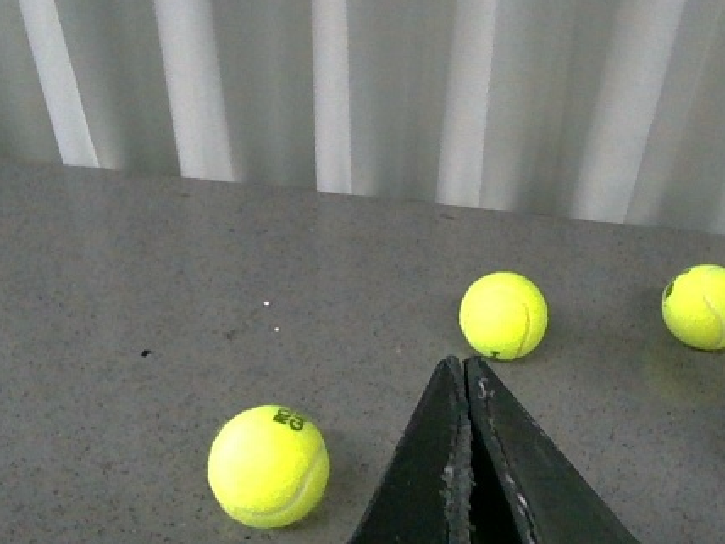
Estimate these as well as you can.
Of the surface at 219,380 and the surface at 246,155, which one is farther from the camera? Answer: The surface at 246,155.
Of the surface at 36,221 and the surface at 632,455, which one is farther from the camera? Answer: The surface at 36,221.
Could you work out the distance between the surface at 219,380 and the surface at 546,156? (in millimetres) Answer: 410 mm.
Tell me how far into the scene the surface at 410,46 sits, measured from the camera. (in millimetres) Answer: 652 mm.
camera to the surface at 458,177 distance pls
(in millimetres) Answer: 708 mm.
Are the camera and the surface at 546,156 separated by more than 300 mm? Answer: Yes.
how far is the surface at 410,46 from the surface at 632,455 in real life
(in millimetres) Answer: 420 mm.
